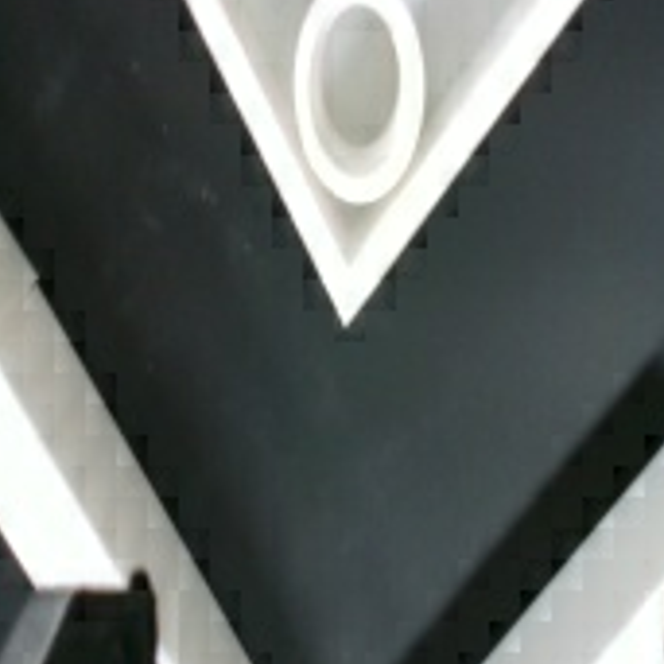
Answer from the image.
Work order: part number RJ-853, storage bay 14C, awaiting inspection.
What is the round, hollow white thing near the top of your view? A white ring or tube
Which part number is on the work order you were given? RJ-853
Has the point at (91, 5) got more than 23 cm of space between it and the camera? No
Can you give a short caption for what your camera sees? White angular parts around a dark surface
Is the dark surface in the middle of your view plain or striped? Plain
please estimate depth for the spot located at (351, 227)
Measure in centimeters. Approx. 15.4 cm
